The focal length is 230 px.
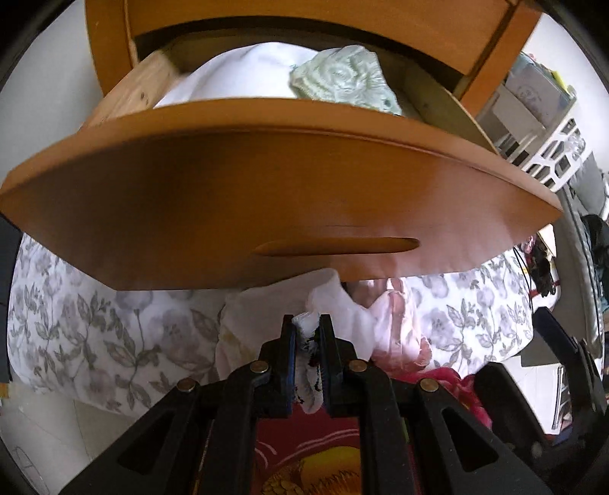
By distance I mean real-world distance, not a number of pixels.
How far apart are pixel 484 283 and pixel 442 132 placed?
1.557 ft

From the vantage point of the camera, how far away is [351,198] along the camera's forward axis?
8.8 centimetres

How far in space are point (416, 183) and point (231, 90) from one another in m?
0.159

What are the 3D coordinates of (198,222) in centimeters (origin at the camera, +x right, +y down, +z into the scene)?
(-4.4, -1.6, 9.0)

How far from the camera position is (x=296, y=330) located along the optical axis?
0.105 metres

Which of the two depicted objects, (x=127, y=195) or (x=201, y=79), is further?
(x=201, y=79)

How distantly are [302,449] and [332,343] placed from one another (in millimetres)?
93

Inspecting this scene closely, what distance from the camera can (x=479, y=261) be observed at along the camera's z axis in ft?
0.658

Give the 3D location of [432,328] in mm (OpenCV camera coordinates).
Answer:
(212, 110, 333)

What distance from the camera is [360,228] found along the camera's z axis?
0.111 meters

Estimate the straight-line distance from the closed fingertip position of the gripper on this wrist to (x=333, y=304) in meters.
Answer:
0.027

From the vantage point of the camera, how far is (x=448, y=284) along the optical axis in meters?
0.369

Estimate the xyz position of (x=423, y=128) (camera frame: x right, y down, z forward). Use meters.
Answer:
(0.042, -0.047, 0.065)

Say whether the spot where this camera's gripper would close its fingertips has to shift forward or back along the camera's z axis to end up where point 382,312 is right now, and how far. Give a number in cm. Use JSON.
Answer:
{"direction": "forward", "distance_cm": 10.3}

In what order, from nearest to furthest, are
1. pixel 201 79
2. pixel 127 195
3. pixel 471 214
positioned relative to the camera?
pixel 127 195
pixel 471 214
pixel 201 79

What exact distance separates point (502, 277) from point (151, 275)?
646 millimetres

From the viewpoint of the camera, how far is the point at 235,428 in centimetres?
4.7

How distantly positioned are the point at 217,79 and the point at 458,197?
20.3 cm

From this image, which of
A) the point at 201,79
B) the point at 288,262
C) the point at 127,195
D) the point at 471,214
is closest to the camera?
the point at 127,195

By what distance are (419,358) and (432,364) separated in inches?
3.78

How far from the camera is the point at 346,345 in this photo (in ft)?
0.301

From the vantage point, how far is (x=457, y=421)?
1.82 inches

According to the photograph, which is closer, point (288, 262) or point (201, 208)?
point (201, 208)

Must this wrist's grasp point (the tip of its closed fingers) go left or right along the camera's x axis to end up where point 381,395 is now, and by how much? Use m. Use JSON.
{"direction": "right", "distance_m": 0.024}

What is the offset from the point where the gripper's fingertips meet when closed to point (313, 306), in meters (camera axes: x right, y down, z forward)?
(0.006, -0.008, 0.006)

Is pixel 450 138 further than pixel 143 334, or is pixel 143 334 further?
pixel 143 334

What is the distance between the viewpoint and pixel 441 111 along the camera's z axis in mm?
222
